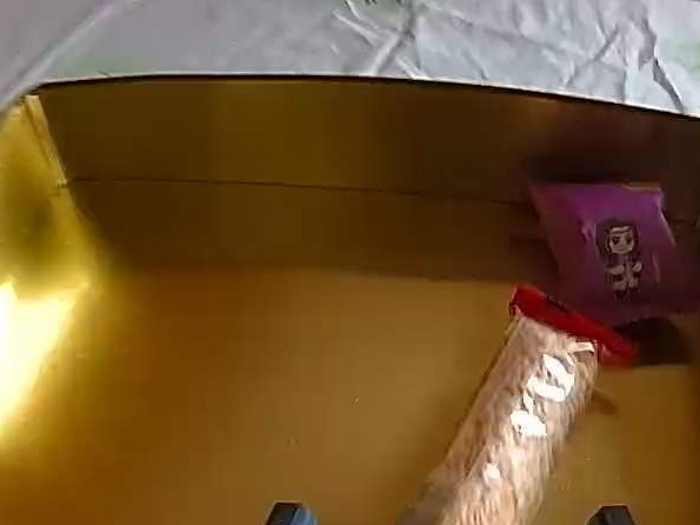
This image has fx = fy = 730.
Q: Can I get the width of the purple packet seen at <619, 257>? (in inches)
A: 1.6 inches.
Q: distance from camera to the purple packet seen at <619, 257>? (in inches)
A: 9.1 inches.
